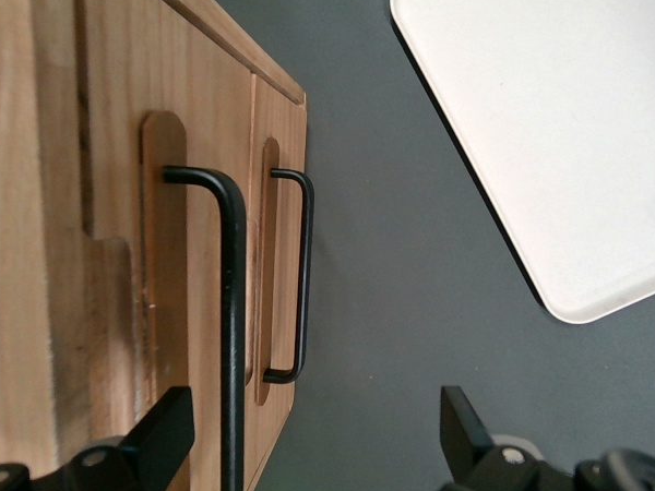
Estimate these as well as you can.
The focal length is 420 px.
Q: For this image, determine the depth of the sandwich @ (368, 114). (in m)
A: I don't see any sandwich in this image.
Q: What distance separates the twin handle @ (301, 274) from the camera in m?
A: about 0.335 m
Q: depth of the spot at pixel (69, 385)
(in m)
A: about 0.131 m
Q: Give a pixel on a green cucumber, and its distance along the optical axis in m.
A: I don't see the green cucumber anywhere in the frame.
